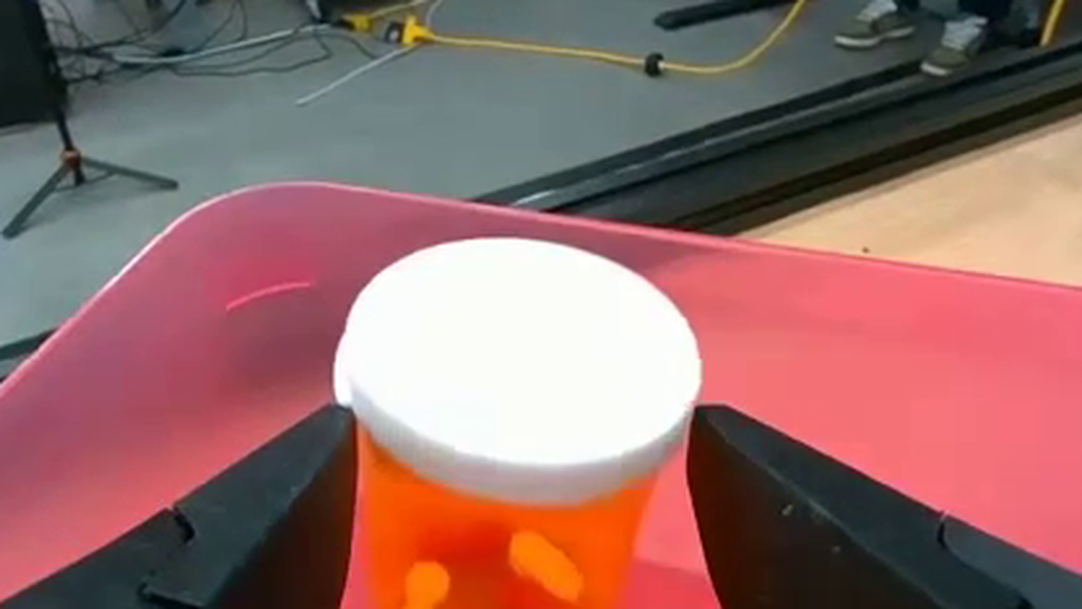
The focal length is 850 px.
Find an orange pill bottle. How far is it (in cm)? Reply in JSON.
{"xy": [521, 365], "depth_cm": 9.5}
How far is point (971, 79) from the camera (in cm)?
28.1
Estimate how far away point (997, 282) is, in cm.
11.5
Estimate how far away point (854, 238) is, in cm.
23.6
